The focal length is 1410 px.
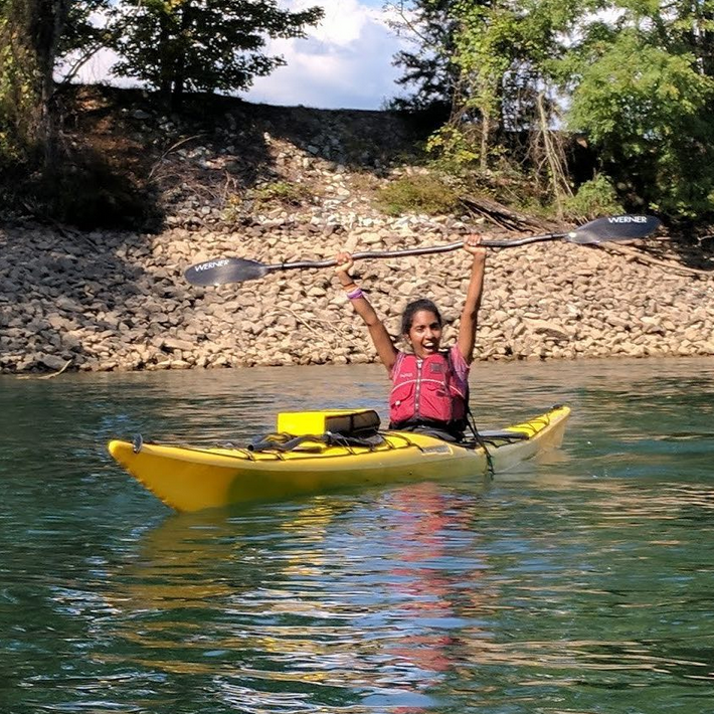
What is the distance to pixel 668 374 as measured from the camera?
14.9 m

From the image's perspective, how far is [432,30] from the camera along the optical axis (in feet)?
79.1

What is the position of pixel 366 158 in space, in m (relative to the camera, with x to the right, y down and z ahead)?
(0.16, -3.36, 23.86)

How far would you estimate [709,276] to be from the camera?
831 inches

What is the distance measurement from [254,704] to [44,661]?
82cm

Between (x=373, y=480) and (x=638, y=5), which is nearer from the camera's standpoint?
(x=373, y=480)

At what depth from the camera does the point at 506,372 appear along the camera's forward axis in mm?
15430

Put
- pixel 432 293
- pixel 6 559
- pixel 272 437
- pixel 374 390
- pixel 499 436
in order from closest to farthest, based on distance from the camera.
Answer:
pixel 6 559 → pixel 272 437 → pixel 499 436 → pixel 374 390 → pixel 432 293

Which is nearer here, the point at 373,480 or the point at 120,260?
the point at 373,480

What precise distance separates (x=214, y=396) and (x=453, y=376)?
18.0 ft

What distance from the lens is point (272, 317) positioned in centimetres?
1758

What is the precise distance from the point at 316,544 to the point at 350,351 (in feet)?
35.3

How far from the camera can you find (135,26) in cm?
2258

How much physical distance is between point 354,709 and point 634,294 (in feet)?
52.4

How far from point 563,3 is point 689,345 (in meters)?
6.52

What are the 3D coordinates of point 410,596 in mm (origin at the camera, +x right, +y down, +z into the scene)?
(197, 879, 5172)

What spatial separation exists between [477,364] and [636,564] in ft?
35.9

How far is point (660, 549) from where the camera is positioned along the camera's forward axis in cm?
603

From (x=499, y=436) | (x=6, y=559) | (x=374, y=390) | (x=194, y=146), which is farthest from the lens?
(x=194, y=146)

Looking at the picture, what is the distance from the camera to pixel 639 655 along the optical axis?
4383 millimetres

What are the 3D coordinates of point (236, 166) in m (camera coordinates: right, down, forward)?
(-1.93, -3.06, 22.70)

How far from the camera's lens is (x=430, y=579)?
17.9ft

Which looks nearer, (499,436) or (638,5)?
(499,436)
